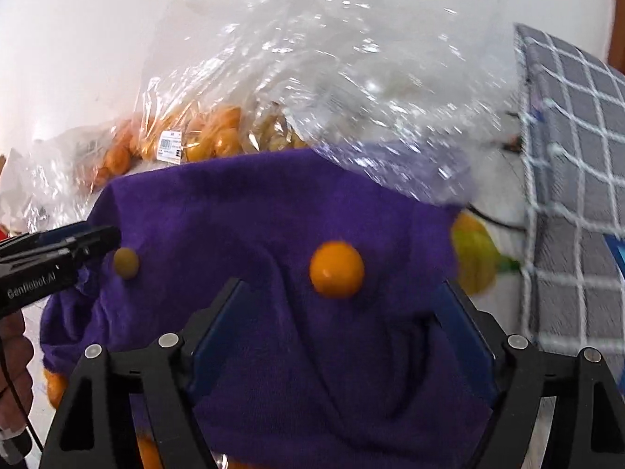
Please work out how wide the bright fruit seen at (336,269) is. Report lengths in mm. Roughly is fine. Answer: That'd be about 32 millimetres.
How far is the dull fruit seen at (127,262) away from the bright fruit seen at (336,269), in mm? Roughly is fine. Answer: Estimated: 184 millimetres.
Tell which is farther away: the dull fruit seen at (127,262) or the bright fruit seen at (336,269). Answer: The dull fruit is the farther one.
